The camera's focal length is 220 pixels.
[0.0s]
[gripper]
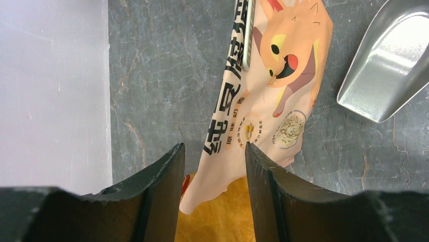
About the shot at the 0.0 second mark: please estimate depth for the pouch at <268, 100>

8.5 inches

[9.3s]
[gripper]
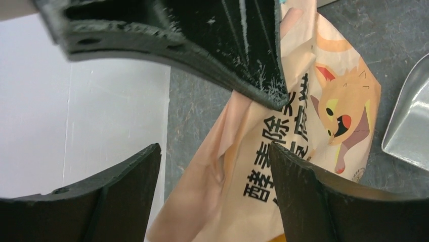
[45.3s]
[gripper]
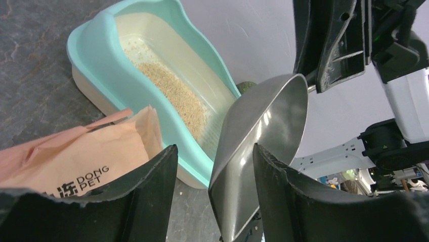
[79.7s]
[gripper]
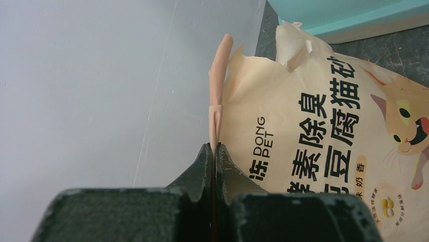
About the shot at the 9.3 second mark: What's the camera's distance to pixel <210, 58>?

4.0 inches

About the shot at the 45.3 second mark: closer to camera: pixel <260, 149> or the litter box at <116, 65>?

pixel <260, 149>

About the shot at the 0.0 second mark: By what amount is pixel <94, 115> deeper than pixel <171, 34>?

4.1 inches

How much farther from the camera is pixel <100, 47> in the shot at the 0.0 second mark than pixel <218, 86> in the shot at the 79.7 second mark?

13.8 inches

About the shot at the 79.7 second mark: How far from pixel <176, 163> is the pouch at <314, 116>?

15.6 inches

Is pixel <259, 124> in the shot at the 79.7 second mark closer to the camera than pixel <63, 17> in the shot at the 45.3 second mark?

yes

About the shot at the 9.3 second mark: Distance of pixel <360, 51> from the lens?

12.5 inches

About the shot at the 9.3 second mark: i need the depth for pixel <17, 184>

15.3 inches

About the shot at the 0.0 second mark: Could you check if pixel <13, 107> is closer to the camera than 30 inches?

yes

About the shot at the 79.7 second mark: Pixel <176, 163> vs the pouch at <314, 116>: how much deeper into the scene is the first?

13.4 inches

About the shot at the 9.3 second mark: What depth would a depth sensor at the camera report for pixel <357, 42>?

12.7 inches

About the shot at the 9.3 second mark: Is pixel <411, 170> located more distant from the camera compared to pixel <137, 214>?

yes

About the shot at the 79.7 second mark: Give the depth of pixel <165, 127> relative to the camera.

19.5 inches

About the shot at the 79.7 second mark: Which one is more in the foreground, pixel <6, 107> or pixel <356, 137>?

pixel <356, 137>

